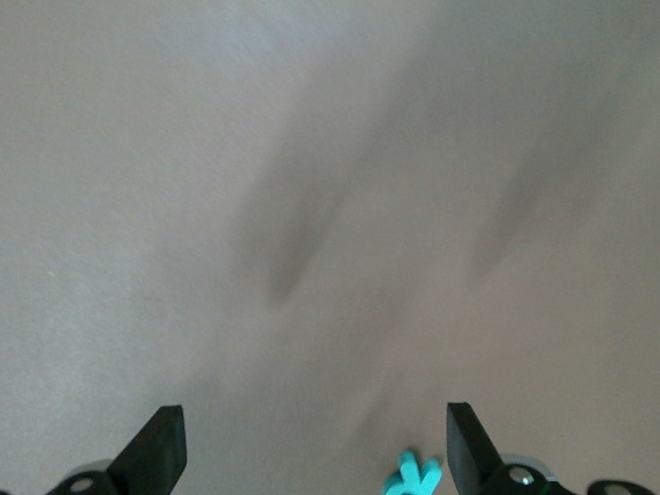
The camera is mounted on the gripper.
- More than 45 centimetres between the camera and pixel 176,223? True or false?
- false
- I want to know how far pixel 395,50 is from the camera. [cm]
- around 19.3 centimetres
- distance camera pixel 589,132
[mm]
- around 211 millimetres
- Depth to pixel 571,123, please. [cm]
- around 20.9 centimetres
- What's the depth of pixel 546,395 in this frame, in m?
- around 0.247 metres
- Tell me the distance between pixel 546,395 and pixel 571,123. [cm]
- around 14.9 centimetres
